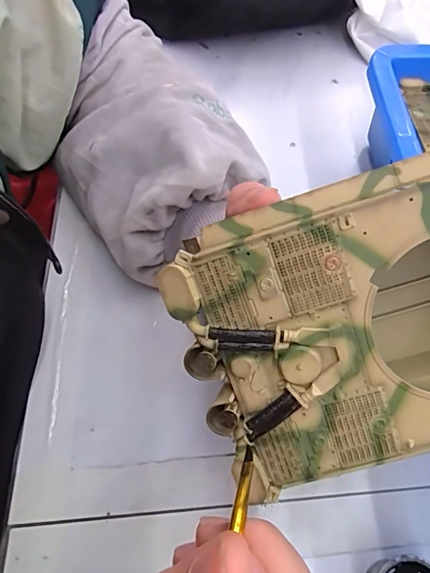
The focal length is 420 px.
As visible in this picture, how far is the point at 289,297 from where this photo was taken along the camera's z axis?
0.441 feet

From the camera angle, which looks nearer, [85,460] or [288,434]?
[288,434]

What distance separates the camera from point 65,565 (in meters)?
0.228

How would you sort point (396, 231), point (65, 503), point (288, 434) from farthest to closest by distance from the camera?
point (65, 503), point (288, 434), point (396, 231)

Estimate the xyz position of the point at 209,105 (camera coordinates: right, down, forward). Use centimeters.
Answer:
(-0.2, -11.7, 27.4)

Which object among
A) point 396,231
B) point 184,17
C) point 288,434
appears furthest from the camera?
point 184,17

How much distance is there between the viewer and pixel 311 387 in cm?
13.8

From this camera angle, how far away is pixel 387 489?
0.758 ft

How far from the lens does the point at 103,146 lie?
27.2 centimetres

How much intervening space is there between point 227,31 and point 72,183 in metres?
0.243

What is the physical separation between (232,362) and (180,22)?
1.234 feet

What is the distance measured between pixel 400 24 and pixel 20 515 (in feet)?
1.536

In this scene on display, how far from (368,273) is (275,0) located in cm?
32.8

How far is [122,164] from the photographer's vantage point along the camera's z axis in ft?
0.863

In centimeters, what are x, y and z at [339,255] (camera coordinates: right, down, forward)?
(4.0, -1.0, 12.8)

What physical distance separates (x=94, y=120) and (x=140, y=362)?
6.28 inches

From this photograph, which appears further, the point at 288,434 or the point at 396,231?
the point at 288,434

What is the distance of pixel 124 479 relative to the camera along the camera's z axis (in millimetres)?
244

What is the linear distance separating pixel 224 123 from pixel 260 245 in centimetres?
17.5

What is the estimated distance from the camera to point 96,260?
1.014 ft

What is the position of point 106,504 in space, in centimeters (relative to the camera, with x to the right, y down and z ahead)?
(-5.8, 12.0, 23.9)

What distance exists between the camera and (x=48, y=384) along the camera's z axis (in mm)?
274

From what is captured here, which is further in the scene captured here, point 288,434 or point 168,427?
point 168,427
